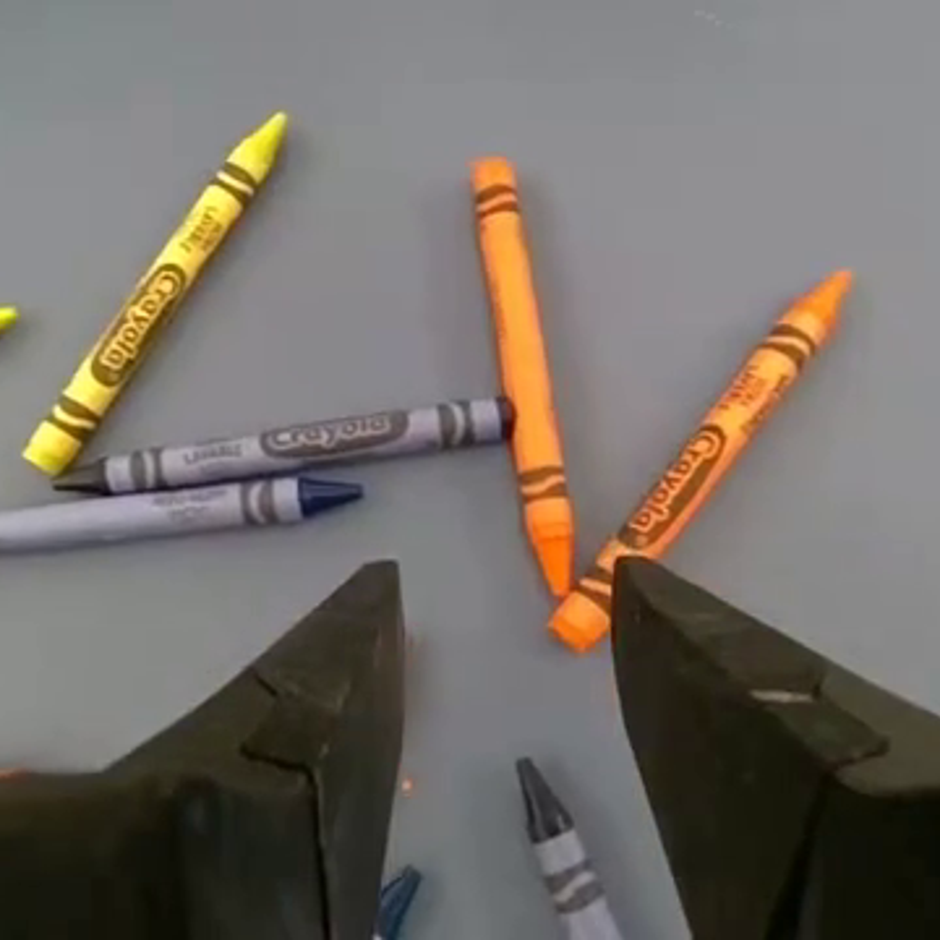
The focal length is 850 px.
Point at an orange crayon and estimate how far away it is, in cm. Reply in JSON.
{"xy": [779, 356], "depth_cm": 16.1}
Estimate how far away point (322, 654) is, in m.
0.078
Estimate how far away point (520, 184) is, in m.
0.184
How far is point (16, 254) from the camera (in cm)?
18.6
